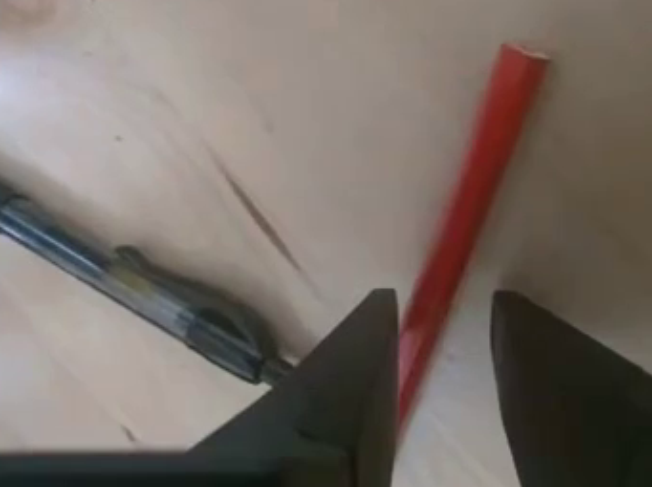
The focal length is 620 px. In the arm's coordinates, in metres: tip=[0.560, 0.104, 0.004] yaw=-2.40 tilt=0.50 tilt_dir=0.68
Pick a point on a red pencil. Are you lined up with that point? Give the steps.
Red pencil: pixel (467, 220)
Going straight down, the gripper lands at: (463, 312)
Gap right in the image ≈ 0.001 m
Gap up in the image ≈ 0.018 m
Image right, in the arm's axes = (cos(yaw), sin(yaw)) = (cos(-2.40), sin(-2.40)) = (-0.737, -0.675)
Image up, in the arm's axes = (-sin(yaw), cos(yaw)) = (0.675, -0.737)
Move = gap right × image right + gap up × image up = 0.001 × (-0.737, -0.675) + 0.018 × (0.675, -0.737) = (0.011, -0.014) m
New position = tip + move = (0.560, 0.104) + (0.011, -0.014) = (0.571, 0.090) m
Length of the move = √(0.011² + (-0.014)²) = 0.018 m
Lined up (within 0.02 m)? 0.018 < 0.02, so yes
